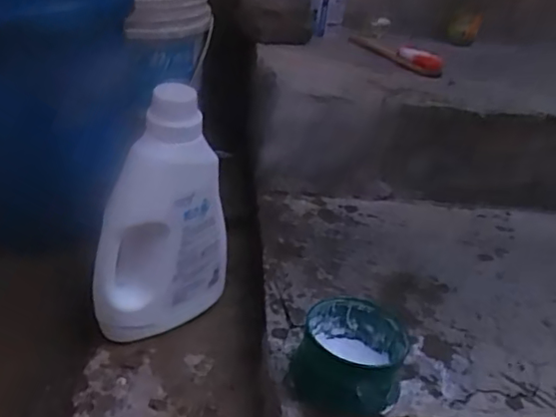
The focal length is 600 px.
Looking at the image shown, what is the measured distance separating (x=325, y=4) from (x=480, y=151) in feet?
1.522

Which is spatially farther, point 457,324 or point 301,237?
point 301,237

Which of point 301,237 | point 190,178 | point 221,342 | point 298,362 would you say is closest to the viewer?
point 298,362

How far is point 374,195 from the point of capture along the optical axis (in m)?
0.948

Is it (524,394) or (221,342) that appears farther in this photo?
(221,342)

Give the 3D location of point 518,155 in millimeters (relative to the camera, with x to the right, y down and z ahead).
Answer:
(378, -84, 944)

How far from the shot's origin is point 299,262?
2.551 ft

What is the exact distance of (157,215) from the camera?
0.649 m

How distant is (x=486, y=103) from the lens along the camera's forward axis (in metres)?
1.024

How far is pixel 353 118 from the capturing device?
0.923 metres

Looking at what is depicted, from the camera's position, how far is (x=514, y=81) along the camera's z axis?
3.441ft

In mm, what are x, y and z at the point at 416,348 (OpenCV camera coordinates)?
(152, 154, 657)

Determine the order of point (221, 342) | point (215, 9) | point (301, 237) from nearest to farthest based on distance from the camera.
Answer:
point (221, 342)
point (301, 237)
point (215, 9)

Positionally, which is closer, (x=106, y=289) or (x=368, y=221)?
(x=106, y=289)

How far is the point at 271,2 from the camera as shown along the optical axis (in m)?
1.306

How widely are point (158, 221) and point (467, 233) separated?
486 millimetres

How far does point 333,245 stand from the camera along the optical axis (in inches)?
32.49

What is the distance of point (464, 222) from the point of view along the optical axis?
0.929 metres

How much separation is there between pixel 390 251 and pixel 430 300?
112 millimetres

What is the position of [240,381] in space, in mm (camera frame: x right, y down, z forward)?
(-43, 196, 675)

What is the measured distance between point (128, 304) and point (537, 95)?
0.775m

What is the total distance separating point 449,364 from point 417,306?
101 millimetres

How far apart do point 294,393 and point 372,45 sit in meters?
0.772
